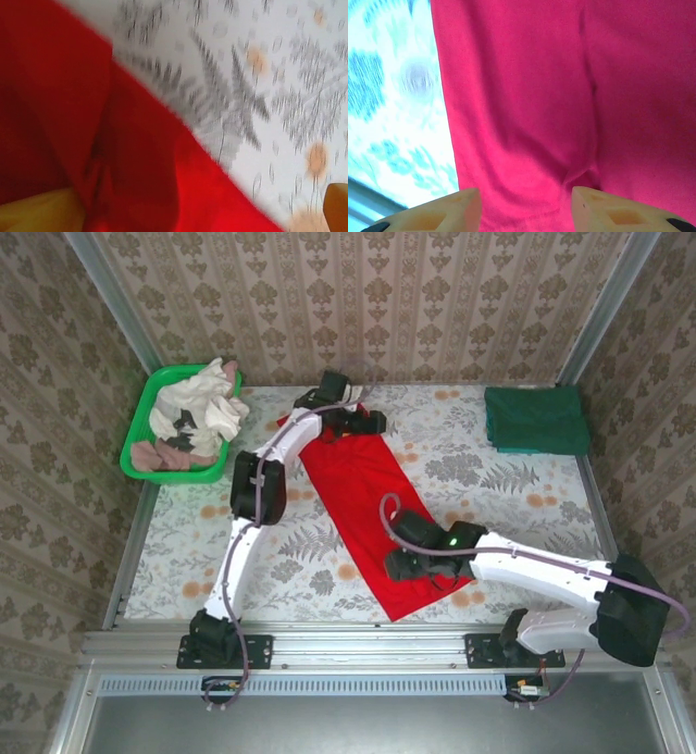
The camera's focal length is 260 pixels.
Operator: The red t-shirt at pixel (50, 109) is the target. How far do I shift sideways and vertically to align? Measure in cm. A rough figure will do.
Robot: 5 cm left and 3 cm up
Operator: For this image, determine the depth of the red t-shirt at pixel (50, 109). Measure in cm. A rough figure will do.
Robot: 8 cm
